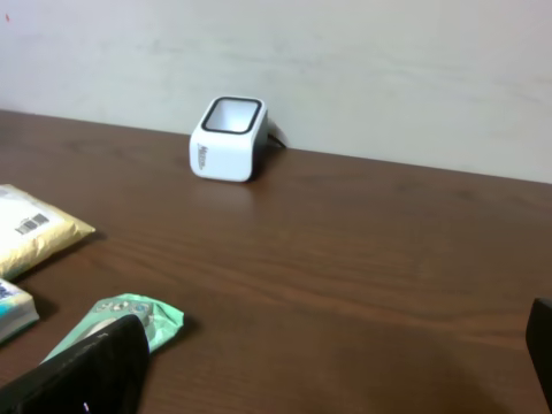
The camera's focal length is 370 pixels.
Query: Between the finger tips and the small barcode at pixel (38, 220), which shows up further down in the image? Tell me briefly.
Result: In the image, the finger tips appear further down.
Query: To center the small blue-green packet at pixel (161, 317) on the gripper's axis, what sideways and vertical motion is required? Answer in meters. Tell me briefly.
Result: Go 0.125m left and 0.120m down.
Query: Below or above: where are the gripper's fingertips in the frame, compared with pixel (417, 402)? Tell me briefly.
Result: The gripper's fingertips appear above pixel (417, 402) in the frame.
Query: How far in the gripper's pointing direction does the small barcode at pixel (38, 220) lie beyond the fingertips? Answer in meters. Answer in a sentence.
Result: Ignoring sideways offset, the small barcode at pixel (38, 220) is ahead of the fingertips along the approach axis by 0.238m.
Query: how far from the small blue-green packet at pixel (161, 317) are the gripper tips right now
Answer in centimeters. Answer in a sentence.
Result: Distance from the claw tips to the small blue-green packet at pixel (161, 317) is estimated at 22.5cm.
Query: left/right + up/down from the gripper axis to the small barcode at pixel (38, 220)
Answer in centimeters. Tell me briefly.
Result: Move the gripper 27.5cm left and 8.6cm down.
